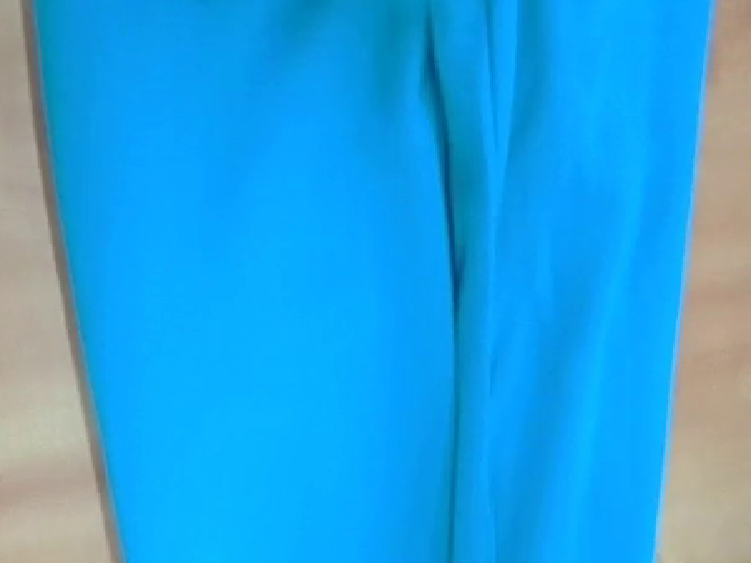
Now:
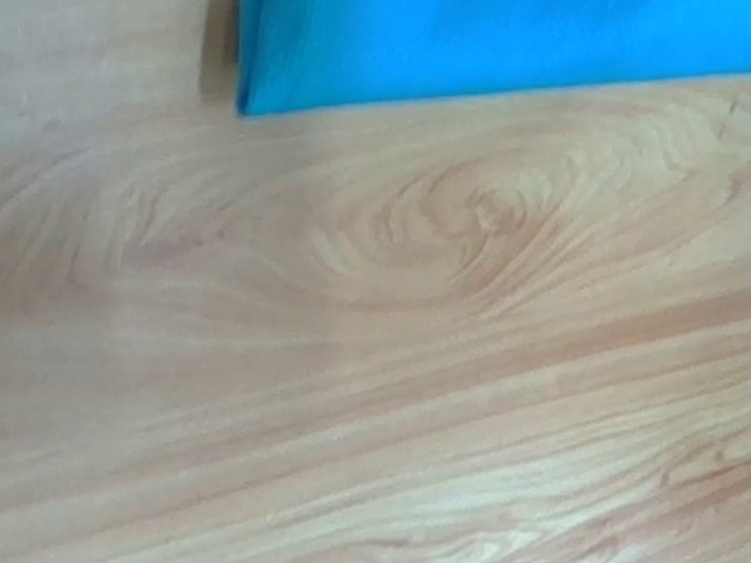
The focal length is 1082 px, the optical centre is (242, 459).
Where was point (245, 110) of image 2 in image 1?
out of view
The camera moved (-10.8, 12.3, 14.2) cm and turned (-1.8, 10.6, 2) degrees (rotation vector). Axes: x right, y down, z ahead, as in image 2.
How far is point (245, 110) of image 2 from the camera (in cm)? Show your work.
Match in image 1: out of view, so can't triangulate
Depth ≈ 18.3 cm
